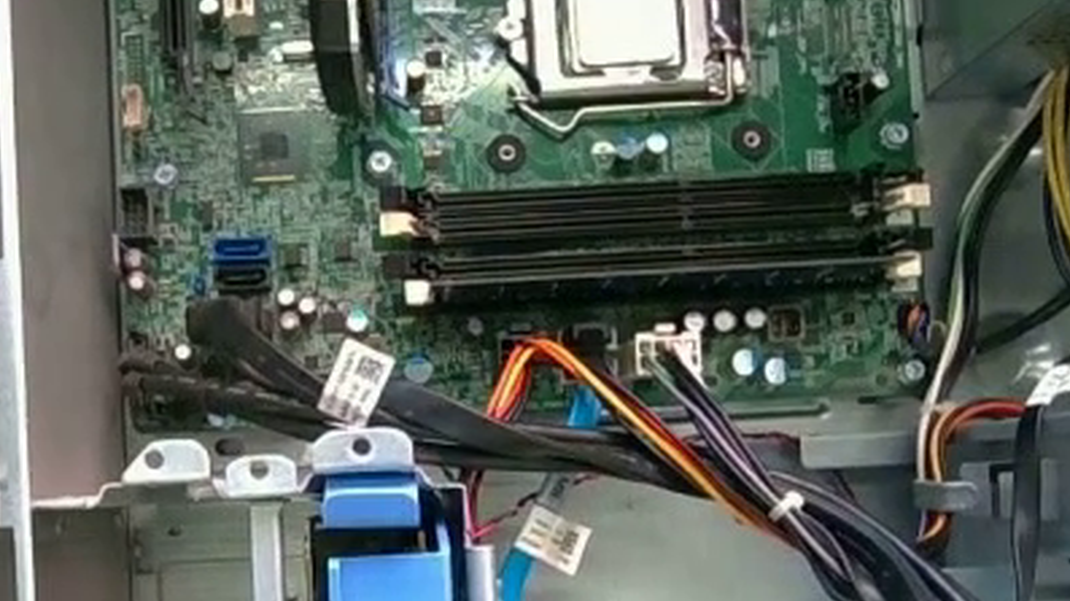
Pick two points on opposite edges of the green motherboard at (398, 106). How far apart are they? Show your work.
Actual size: about 24.5 cm
Endpoints: (117, 106), (915, 106)
Apparent size = 915 - 117 = 798 px
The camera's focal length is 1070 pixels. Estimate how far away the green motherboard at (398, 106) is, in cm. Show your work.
Depth = focal length * actual size / apparent size = 1070 * 24.5 / 798 = 32.9 cm
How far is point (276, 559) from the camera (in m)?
0.187
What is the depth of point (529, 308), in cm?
32.1
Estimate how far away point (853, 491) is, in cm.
33.3
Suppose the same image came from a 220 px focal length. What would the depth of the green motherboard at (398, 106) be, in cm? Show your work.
Depth = focal length * actual size / apparent size = 220 * 24.5 / 798 = 6.8 cm
